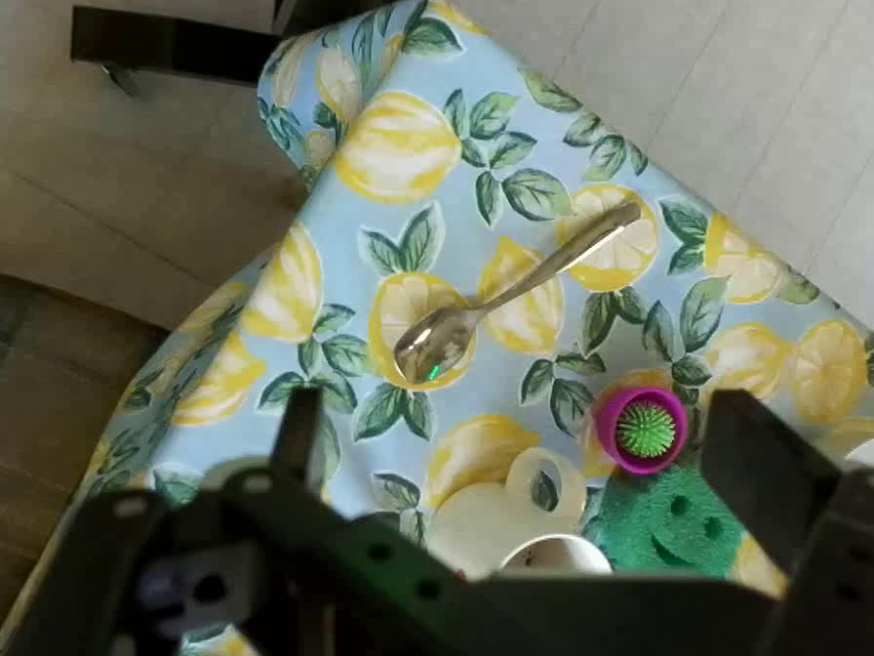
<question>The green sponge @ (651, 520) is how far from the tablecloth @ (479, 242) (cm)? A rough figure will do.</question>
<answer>It's about 22 centimeters.</answer>
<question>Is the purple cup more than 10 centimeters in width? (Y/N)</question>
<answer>N</answer>
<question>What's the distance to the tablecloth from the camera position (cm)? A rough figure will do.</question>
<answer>Roughly 47 centimeters from the viewpoint.</answer>
